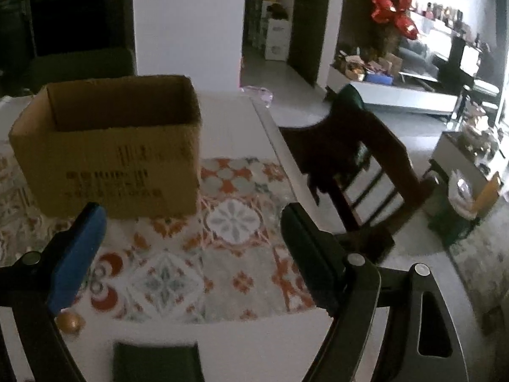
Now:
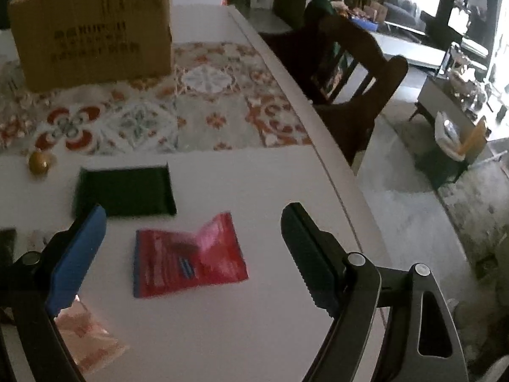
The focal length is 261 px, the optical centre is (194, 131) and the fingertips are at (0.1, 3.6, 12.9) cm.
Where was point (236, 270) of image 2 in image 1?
out of view
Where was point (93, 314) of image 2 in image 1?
out of view
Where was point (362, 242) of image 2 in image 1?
out of view
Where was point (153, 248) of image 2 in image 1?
out of view
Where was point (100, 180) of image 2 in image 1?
[133, 357]
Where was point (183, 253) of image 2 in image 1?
out of view
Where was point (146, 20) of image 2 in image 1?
[172, 169]
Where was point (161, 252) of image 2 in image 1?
out of view
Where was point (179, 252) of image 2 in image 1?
out of view
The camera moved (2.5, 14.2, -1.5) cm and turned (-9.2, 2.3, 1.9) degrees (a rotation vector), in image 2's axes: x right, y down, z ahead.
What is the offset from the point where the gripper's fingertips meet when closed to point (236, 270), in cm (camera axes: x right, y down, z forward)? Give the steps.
Match in image 1: out of view, so can't triangulate
Depth by eye ≈ 15.3 cm
Right of the camera ≈ 2.8 cm
Down from the camera ≈ 9.1 cm
Offset = (right, down, depth) − fingertips = (2.8, 9.1, 15.3) − (0.1, 3.6, 12.9) = (2.7, 5.5, 2.4) cm
If I closed now, would that point be between the fingertips? no
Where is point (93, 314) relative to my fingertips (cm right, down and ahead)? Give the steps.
Match in image 1: out of view, so can't triangulate
Depth by eye ≈ 14.3 cm
Right of the camera ≈ -7.2 cm
Down from the camera ≈ 13.1 cm
Offset = (right, down, depth) − fingertips = (-7.2, 13.1, 14.3) − (0.1, 3.6, 12.9) = (-7.3, 9.5, 1.4) cm
If I closed now, would that point be between the fingertips? no
